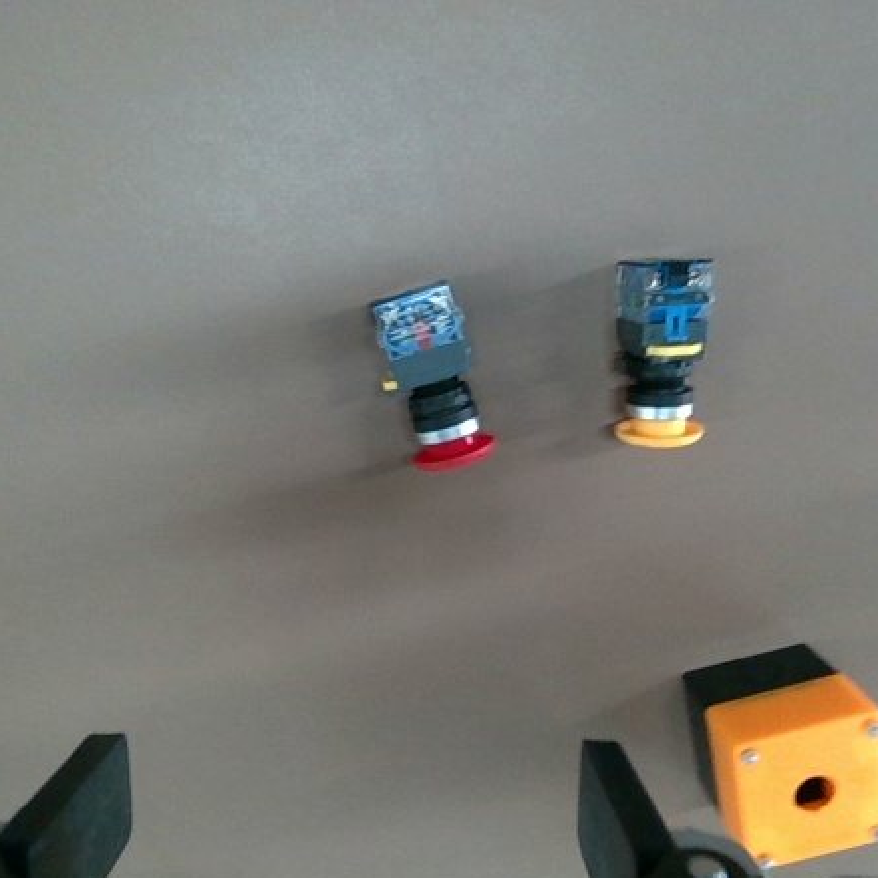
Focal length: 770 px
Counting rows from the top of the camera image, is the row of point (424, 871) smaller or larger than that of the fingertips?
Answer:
The row number is larger for point (424, 871).
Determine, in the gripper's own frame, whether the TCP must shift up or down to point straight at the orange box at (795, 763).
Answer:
To aim directly at the orange box at (795, 763), the end effector must shift, in its own frame, down.
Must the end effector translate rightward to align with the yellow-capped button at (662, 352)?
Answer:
yes
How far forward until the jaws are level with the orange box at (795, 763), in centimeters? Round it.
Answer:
The orange box at (795, 763): 19 centimeters.
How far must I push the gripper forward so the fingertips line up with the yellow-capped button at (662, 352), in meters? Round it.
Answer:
Approx. 0.17 meters.
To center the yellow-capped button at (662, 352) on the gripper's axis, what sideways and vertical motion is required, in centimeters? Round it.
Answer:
You'd move 12 centimeters to the right and 9 centimeters up.
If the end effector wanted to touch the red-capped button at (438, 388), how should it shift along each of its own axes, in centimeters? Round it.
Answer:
The hand-frame displacement from the fingertips to the red-capped button at (438, 388) is 2 centimeters to the right, 8 centimeters up and 18 centimeters forward.
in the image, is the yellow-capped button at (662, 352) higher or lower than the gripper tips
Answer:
In the image, the yellow-capped button at (662, 352) appears higher than the gripper tips.
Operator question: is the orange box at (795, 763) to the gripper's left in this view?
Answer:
no
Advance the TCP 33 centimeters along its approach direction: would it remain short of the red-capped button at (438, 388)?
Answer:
no
